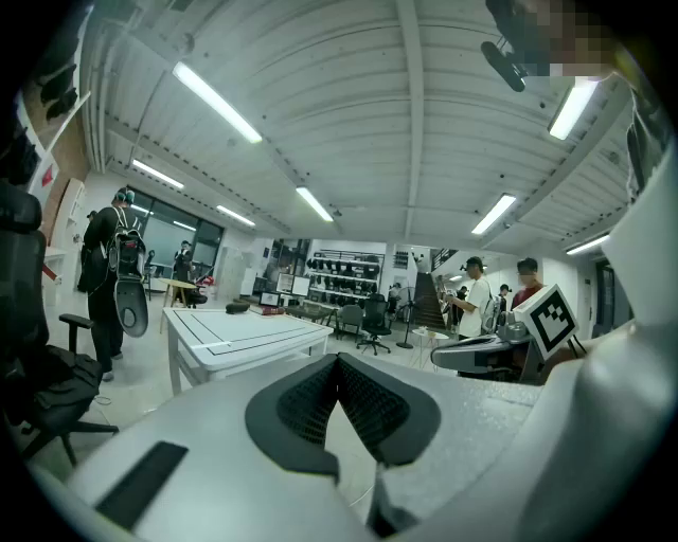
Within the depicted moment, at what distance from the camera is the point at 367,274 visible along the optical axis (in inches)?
150.32

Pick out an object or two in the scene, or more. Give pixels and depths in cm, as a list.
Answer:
- case (237, 308): 89.6 cm

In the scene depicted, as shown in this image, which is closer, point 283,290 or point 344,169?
point 344,169

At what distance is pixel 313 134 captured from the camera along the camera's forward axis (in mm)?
1676

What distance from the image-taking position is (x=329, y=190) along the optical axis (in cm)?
293.0

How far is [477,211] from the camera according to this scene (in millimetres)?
2431

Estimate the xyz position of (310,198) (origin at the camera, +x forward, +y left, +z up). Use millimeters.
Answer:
(2644, 476, 1313)

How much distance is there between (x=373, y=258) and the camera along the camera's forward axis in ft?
13.041

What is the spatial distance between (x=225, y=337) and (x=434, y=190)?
3162 mm

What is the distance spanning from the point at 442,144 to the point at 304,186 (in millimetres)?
2028

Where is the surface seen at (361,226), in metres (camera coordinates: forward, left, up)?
(4.297, -0.655, 1.302)

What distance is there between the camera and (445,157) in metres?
1.573

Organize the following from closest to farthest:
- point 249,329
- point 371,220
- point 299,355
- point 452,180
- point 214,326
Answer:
point 214,326 < point 249,329 < point 299,355 < point 452,180 < point 371,220

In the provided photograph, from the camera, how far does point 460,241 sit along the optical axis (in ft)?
12.109

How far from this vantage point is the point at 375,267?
146.55 inches

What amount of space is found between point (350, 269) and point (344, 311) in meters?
1.132

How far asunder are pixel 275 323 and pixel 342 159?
234.8cm

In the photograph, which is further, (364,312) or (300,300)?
(300,300)
